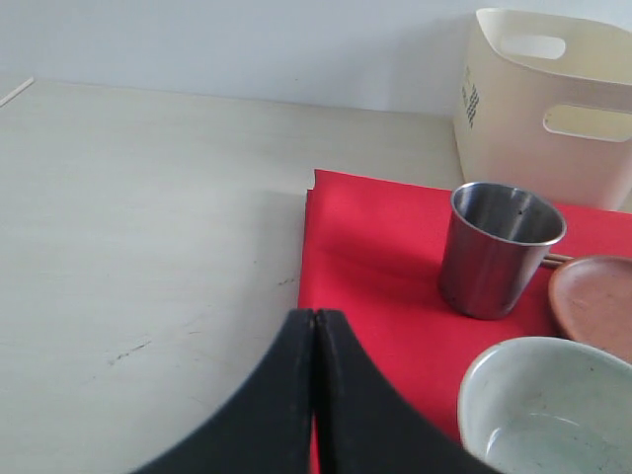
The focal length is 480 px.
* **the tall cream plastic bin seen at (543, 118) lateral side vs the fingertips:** right
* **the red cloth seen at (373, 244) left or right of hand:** right
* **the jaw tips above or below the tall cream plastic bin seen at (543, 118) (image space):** below
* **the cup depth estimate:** 37 centimeters
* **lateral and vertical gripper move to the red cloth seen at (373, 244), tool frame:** 5 centimeters to the right, 9 centimeters down
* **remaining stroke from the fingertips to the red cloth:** 27 centimeters
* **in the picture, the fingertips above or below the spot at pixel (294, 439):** above
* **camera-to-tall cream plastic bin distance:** 43 centimeters
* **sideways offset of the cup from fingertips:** 14 centimeters to the right
